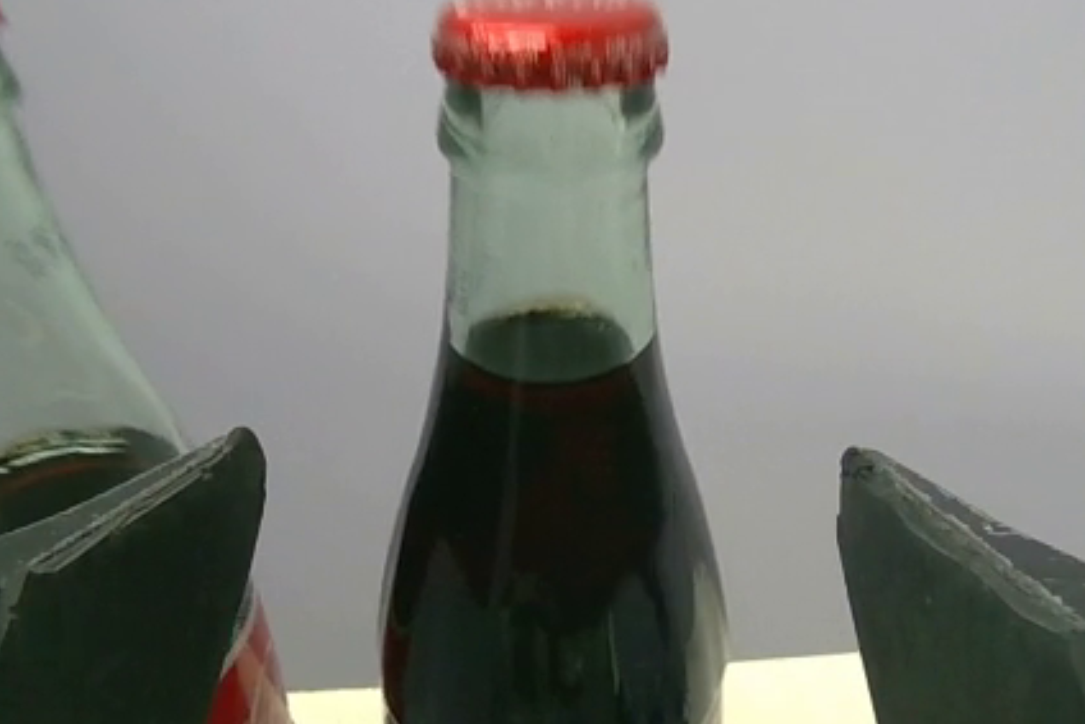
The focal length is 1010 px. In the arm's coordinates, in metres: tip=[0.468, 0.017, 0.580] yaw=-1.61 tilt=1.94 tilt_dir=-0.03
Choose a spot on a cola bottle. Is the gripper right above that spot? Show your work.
Cola bottle: at (554, 620)
Going straight down, the gripper lands at: (547, 465)
Offset right in the picture: about 0.002 m
Offset up in the picture: about -0.013 m
Picture right, in the arm's axes = (cos(yaw), sin(yaw)) = (cos(-1.61), sin(-1.61)) = (-0.039, -0.999)
Picture up, in the arm's axes = (-sin(yaw), cos(yaw)) = (0.999, -0.039)
Move = offset right * picture right + offset up * picture up = 0.002 * (-0.039, -0.999) + (-0.013) * (0.999, -0.039) = (-0.013, -0.001) m
Target = tip + move = (0.468, 0.017) + (-0.013, -0.001) = (0.455, 0.016) m
Distance to move = sqrt((-0.013)^2 + (-0.001)^2) = 0.013 m
Lined up (within 0.02 m)? 0.013 < 0.02, so yes
